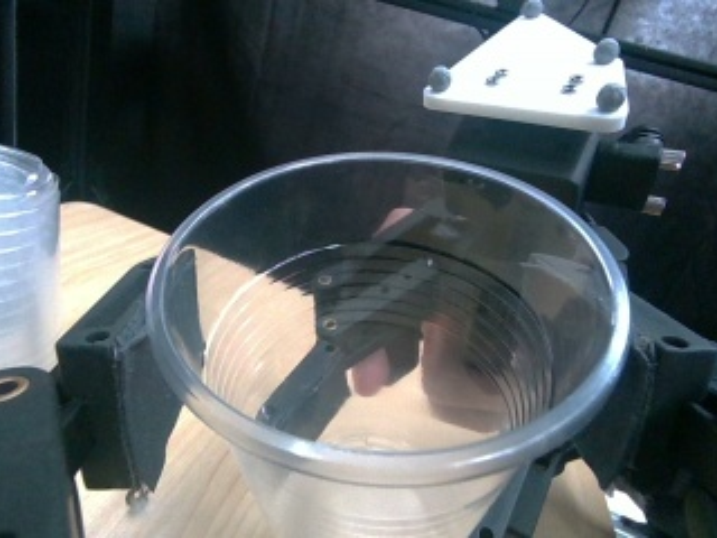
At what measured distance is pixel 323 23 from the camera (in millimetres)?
1156

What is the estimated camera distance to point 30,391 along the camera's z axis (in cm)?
6.2

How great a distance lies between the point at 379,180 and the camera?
11.3 cm

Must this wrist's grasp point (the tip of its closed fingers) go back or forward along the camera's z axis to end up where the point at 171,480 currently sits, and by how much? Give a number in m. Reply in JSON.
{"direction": "forward", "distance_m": 0.154}

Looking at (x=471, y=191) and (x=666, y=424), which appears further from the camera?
(x=471, y=191)

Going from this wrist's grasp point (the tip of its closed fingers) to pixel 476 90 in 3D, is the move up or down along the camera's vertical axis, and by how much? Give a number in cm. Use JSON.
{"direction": "up", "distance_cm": 6.8}

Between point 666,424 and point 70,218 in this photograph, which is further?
point 70,218

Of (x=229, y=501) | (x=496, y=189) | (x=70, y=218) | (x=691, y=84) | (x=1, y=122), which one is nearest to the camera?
(x=496, y=189)

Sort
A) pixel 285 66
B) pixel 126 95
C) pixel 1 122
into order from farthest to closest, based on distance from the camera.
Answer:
1. pixel 1 122
2. pixel 126 95
3. pixel 285 66

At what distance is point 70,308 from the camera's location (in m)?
0.379

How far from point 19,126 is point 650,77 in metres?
1.527

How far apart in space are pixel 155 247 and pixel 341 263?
453 mm

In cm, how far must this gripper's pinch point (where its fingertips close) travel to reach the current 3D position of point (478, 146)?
8.6

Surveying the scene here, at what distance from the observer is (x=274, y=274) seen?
118 mm

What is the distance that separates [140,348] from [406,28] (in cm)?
119.8

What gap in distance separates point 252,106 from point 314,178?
125.2 cm

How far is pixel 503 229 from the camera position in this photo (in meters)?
0.100

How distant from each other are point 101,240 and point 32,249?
0.409 metres

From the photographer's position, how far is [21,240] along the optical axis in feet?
0.414

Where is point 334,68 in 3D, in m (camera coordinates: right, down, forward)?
(-0.059, -0.489, 1.185)

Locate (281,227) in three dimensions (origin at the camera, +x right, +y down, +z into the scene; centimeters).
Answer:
(-1.8, -1.0, 11.3)

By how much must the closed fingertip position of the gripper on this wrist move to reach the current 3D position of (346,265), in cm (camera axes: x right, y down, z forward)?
(-0.2, -0.8, 1.0)

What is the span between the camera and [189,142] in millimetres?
1347

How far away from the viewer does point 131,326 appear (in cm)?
7.0

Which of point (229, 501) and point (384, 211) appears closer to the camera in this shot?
point (384, 211)

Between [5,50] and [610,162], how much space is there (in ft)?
7.680

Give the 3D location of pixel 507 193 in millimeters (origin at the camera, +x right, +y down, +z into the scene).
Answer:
(29, -15, 98)
